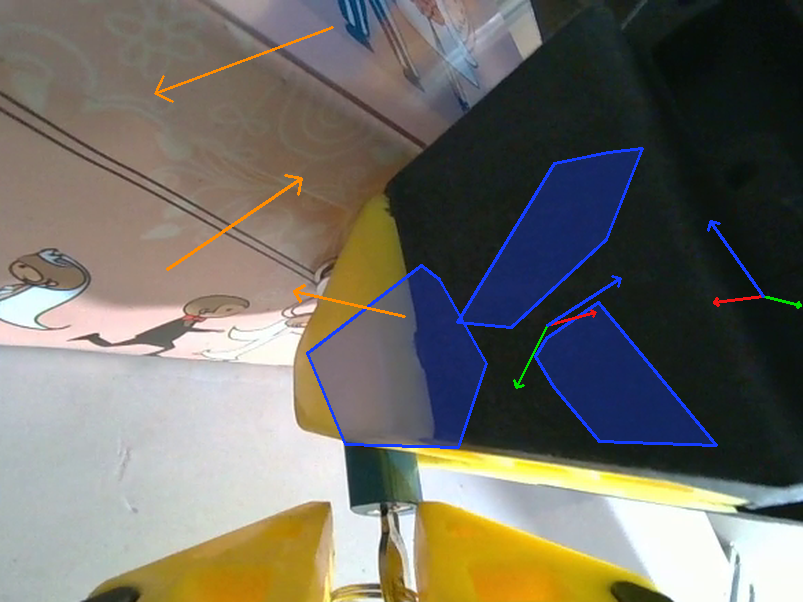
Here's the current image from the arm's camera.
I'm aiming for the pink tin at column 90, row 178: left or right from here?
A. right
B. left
B.
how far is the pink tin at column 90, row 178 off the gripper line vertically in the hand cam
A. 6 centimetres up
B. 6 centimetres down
A.
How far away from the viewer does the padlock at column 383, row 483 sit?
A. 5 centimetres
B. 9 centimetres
B.
